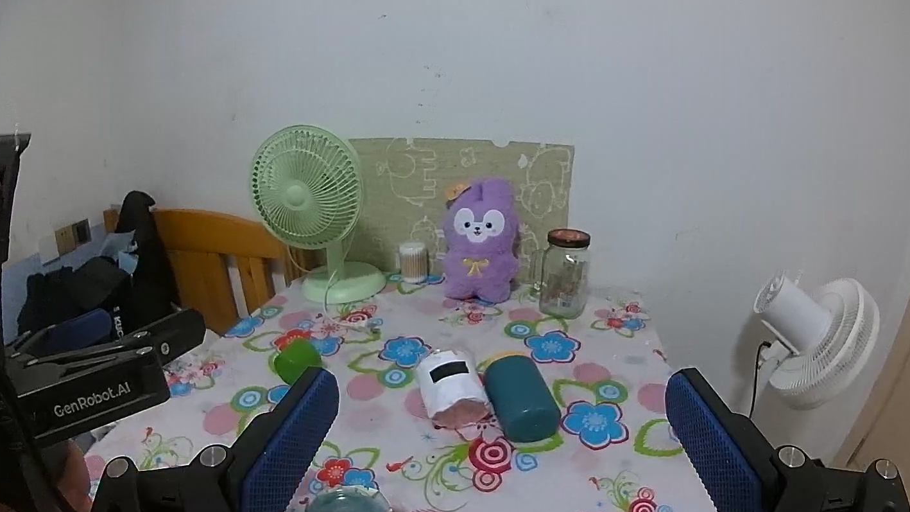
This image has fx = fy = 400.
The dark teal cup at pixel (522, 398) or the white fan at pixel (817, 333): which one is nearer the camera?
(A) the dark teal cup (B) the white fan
A
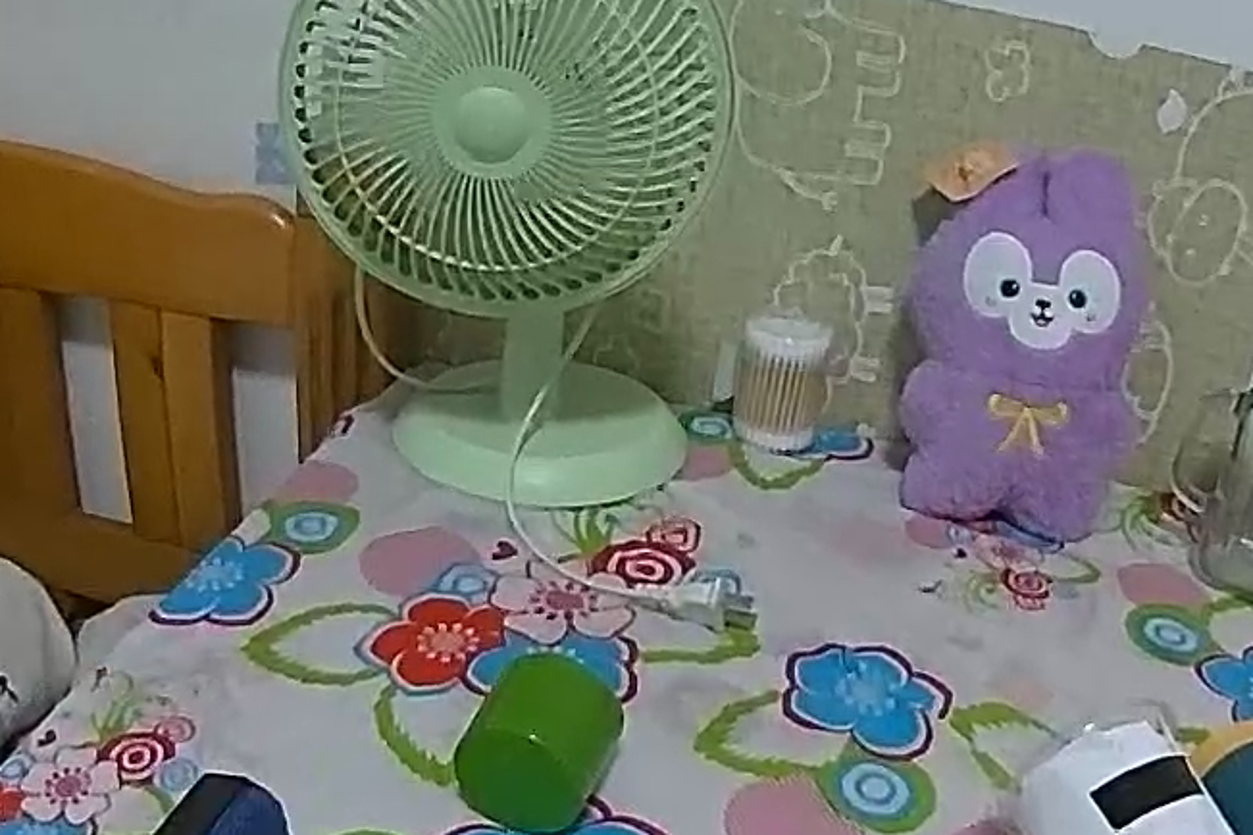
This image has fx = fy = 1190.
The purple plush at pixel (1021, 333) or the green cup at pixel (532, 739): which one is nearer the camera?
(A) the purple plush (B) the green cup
B
